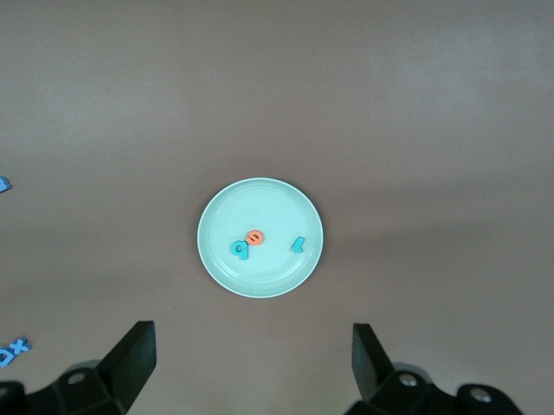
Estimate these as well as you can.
(1) Need depth of the green plate near (225, 216) from the camera. I need it in inches.
Solution: 21.2 in
(2) How far apart sideways are the gripper tips and the green plate near (225, 216), and in what direction (inches)?
Solution: Left 2.8 in
